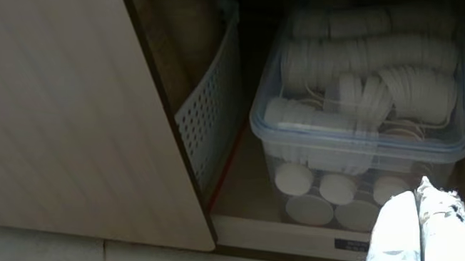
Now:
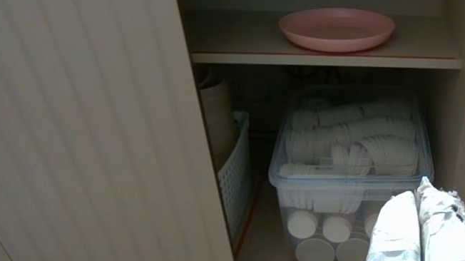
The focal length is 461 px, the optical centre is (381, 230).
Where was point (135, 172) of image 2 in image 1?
[59, 107]
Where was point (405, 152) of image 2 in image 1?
[439, 92]
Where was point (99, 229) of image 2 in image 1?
[30, 165]
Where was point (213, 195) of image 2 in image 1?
[170, 146]
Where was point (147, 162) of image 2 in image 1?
[73, 97]
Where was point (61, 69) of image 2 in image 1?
out of view
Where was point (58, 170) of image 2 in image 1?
out of view
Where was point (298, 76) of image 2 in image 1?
out of view
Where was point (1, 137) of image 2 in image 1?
out of view
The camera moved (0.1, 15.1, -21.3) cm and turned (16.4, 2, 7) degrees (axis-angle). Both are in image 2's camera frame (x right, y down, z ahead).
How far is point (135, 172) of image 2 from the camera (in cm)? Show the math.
Same point in image 1: (59, 107)
Lens distortion: too large to triangulate
Estimated depth ≈ 74.1 cm
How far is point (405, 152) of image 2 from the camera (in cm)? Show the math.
Same point in image 1: (439, 92)
Lens distortion: small
With the camera's turn undone = (439, 92) rotated by (-16.4, -2, -7) degrees = (412, 223)
Shift in y = 223 - 152 = 71 px
Pixels from centre = 223 - 230 = -7 px
Depth = (focal length * move down - pixels from centre * move ahead) / shift = (461 * 15.1 - (-7) * (-21.3)) / 71 = (6961.1 - 149.1) / 71 = 6812 / 71 = 95.9 cm
